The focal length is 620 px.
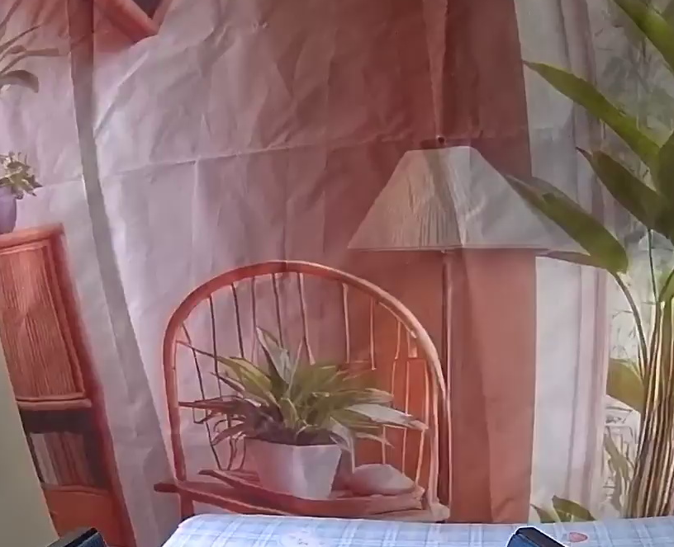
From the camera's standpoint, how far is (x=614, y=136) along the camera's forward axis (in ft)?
2.167

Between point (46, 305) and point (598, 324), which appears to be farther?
point (46, 305)

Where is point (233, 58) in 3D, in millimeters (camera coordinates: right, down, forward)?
(-127, -280, 754)

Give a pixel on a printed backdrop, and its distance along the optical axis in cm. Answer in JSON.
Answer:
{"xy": [316, 159], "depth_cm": 75.6}

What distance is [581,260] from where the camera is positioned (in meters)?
0.698

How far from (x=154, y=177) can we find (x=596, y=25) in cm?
59.4

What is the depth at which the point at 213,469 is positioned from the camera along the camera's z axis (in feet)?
2.842

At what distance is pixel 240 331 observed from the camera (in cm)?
80.3

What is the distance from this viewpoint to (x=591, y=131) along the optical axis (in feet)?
2.197

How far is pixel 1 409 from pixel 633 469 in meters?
1.170

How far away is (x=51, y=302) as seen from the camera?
87.4 centimetres

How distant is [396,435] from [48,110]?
2.219ft

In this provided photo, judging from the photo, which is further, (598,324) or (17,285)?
(17,285)

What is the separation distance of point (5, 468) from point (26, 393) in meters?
0.331

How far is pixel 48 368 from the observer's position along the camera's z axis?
2.958 feet

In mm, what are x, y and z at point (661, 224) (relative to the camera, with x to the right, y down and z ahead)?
(380, -71, 657)

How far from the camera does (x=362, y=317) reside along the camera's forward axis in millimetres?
763
